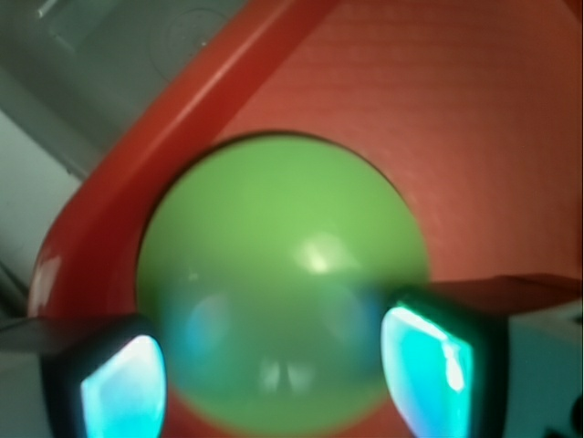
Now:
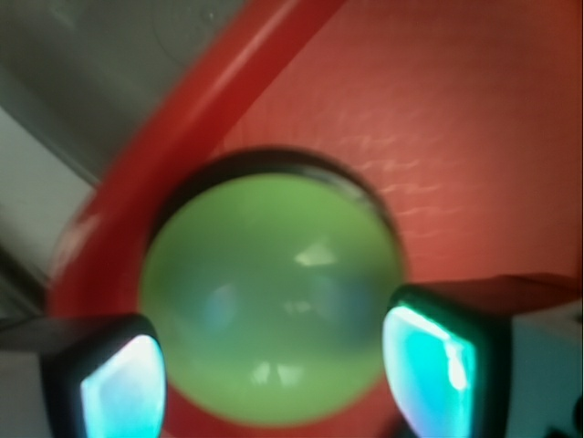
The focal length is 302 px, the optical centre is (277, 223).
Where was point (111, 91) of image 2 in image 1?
[107, 108]
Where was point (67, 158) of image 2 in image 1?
[60, 158]
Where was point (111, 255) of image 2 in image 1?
[101, 253]
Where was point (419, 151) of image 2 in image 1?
[415, 142]
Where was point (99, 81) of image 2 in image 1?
[95, 99]
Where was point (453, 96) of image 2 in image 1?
[441, 91]
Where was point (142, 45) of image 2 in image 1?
[140, 66]
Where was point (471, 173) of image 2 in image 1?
[467, 163]
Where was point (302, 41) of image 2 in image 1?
[297, 42]
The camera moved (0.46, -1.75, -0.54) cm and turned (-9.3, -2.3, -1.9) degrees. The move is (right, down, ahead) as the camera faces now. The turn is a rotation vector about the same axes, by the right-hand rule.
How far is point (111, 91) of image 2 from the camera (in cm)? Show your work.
Same point in image 1: (107, 108)
Lens distortion: too large to triangulate
Depth by eye ≈ 14.0 cm
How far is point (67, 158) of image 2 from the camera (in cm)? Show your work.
Same point in image 1: (60, 158)
Lens distortion: too large to triangulate
Depth by eye ≈ 10.2 cm
